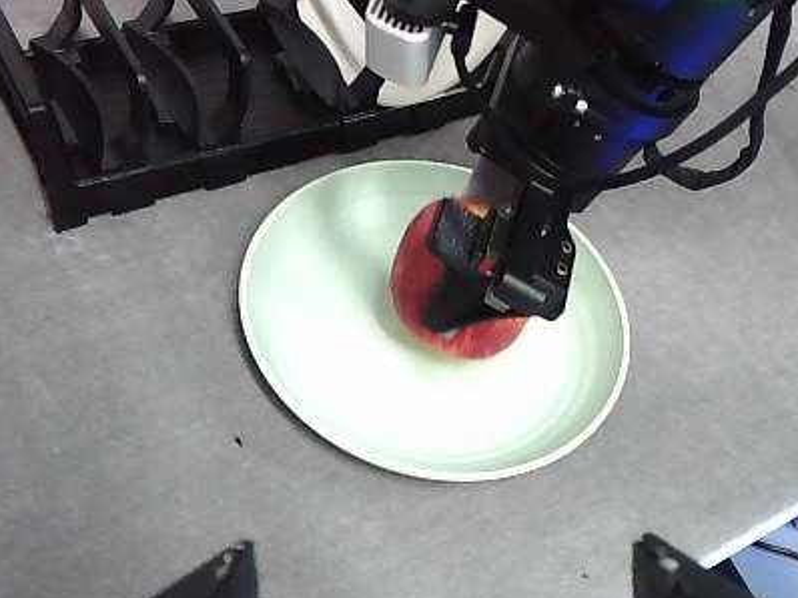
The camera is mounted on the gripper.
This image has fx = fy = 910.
Q1. my fingertips and the cream-white plate seen at 428,414, less than 20 in apart?
(A) No
(B) Yes
A1. B

Q2. my fingertips and the apple, less than 8 in apart?
(A) Yes
(B) No
A2. B

